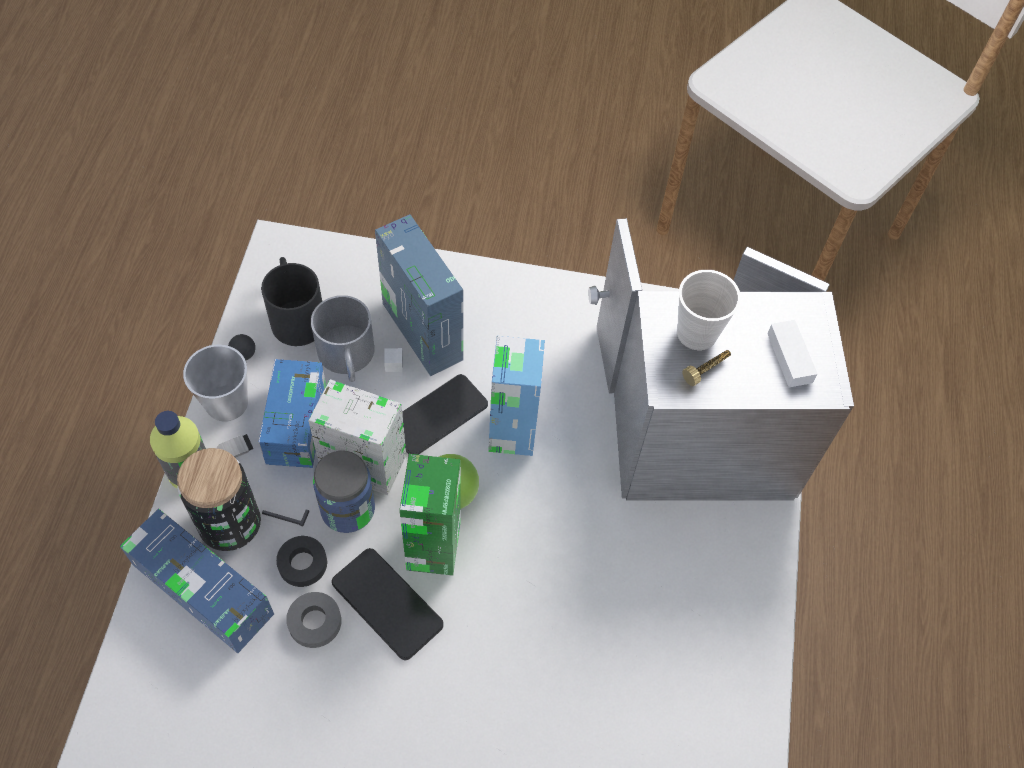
- The cup at (706,303) or the ball at (243,345): which one is farther away from the camera?
- The ball
- How far do you reckon the ball at (243,345) is from the bottle at (174,442)?
- Approximately 23 centimeters
- how far away is the surface at (331,65) from the surface at (705,296)
- Approximately 172 centimeters
- What is the distance between the camera and the surface at (732,264)?
- Approximately 257 centimeters
- Depth reading at the bottle at (174,442)?
- Approximately 149 centimeters
